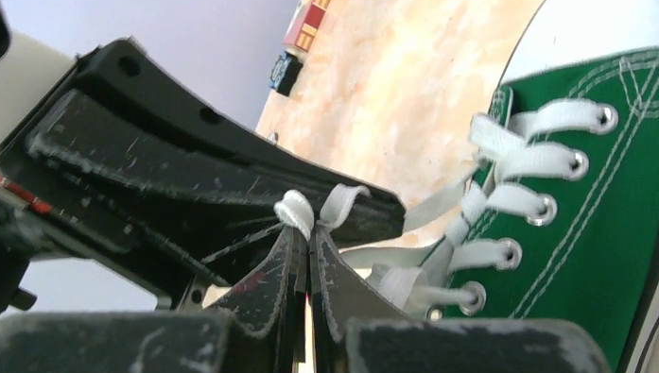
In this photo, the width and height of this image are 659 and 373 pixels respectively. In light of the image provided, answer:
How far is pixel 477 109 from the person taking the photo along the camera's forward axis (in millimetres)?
241

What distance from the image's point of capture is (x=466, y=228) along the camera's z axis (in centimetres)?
14.3

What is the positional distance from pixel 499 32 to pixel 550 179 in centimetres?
15.1

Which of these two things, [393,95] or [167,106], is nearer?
[167,106]

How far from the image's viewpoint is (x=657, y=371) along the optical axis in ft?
0.45

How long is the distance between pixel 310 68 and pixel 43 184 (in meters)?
0.42

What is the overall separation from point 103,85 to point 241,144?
0.164ft

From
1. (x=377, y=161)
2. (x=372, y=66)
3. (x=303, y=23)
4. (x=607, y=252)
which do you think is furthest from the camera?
(x=303, y=23)

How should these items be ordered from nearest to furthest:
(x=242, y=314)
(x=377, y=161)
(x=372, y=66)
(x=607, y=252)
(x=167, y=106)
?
(x=242, y=314) < (x=607, y=252) < (x=167, y=106) < (x=377, y=161) < (x=372, y=66)

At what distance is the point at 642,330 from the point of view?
126 millimetres

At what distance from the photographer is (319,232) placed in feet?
0.43

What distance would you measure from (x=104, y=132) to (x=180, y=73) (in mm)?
544

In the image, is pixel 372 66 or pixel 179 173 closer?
pixel 179 173

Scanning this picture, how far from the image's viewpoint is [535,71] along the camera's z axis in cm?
16.0

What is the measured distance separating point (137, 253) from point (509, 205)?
0.462 ft

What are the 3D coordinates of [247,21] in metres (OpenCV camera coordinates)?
(-0.132, -0.265, 0.643)

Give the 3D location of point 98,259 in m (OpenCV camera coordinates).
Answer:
(-0.088, 0.028, 0.153)

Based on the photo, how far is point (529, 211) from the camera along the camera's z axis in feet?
0.42

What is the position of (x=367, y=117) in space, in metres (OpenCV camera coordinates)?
(0.032, -0.059, 0.351)

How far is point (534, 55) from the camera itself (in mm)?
164

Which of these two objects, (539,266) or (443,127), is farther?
(443,127)

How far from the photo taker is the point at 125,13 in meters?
0.58

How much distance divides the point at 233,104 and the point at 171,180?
21.96 inches
